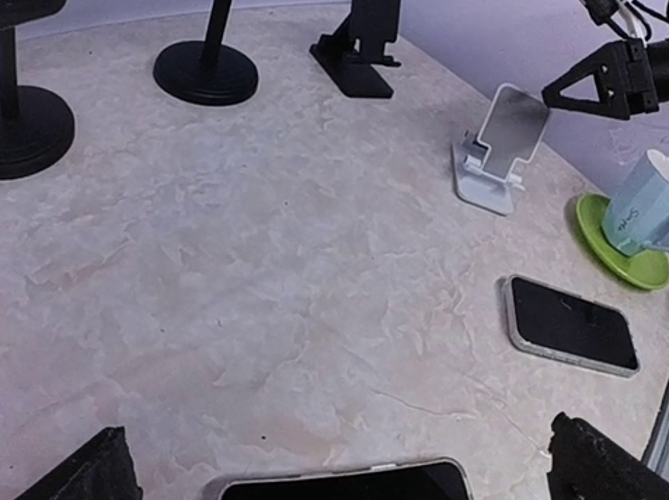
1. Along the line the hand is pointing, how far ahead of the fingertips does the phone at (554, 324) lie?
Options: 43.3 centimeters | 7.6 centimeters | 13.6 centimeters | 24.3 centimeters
24.3 centimeters
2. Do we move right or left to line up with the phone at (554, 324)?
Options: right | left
right
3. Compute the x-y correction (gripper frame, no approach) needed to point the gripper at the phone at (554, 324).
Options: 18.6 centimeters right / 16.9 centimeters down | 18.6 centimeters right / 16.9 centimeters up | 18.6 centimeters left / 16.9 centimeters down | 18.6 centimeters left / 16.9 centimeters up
18.6 centimeters right / 16.9 centimeters down
